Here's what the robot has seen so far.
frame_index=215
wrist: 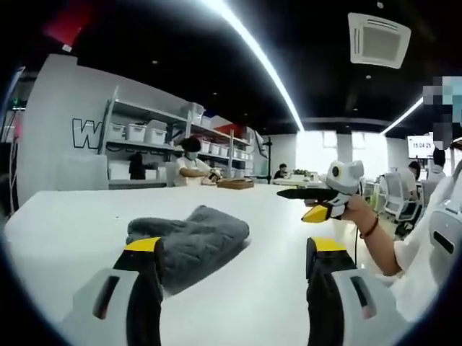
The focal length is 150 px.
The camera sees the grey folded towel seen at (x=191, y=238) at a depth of 0.7 ft.
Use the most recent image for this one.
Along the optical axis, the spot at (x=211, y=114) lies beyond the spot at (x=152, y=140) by 6.5 ft.
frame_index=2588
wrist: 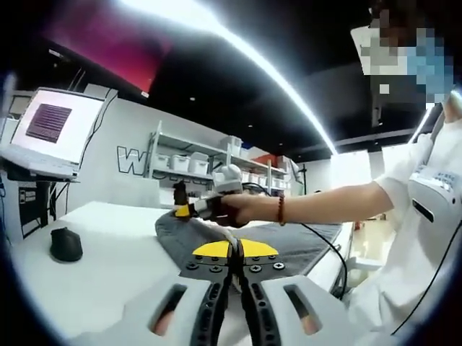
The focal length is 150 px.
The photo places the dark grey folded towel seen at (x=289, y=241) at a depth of 1.1 ft.
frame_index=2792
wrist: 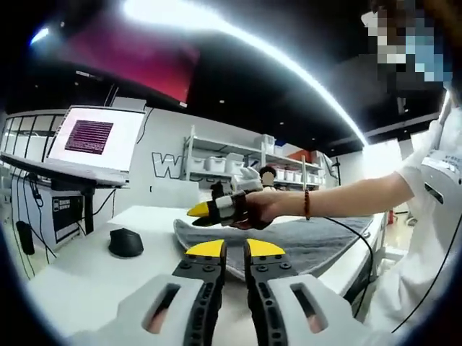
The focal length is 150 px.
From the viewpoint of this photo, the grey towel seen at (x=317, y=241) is 0.9 ft away.
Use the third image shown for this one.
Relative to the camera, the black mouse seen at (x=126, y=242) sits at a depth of 0.6 ft.
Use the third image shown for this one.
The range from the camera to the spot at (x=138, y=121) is 1.3 ft.
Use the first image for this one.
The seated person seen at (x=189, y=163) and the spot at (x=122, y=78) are 7.2 ft apart.
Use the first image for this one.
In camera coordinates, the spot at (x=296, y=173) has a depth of 11.6 ft.
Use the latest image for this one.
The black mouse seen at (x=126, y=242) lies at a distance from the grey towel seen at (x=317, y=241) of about 1.2 ft.
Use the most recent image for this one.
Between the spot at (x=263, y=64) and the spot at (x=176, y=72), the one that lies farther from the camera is the spot at (x=263, y=64).
